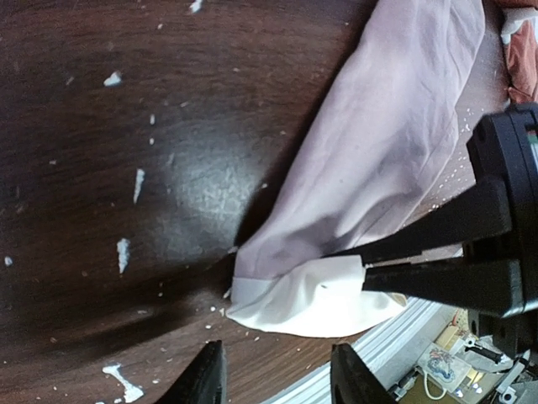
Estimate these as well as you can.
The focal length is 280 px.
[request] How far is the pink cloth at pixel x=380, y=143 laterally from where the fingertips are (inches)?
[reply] right by 1.8
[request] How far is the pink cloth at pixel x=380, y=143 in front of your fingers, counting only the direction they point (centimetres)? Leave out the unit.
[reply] 5.9
